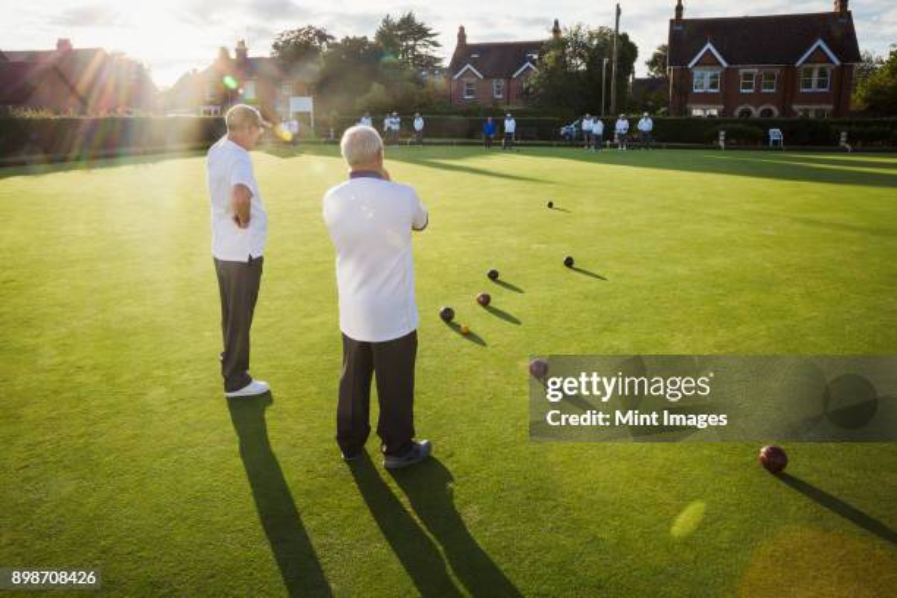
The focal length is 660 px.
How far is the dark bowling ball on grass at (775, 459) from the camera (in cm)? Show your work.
Edges: (775, 444), (775, 474)
Physical span ≈ 18.8 cm
Span in the image = 474 - 444 = 30 px
Depth = focal length * physical span / span in the image = 660 * 18.8 / 30 = 413.6 cm
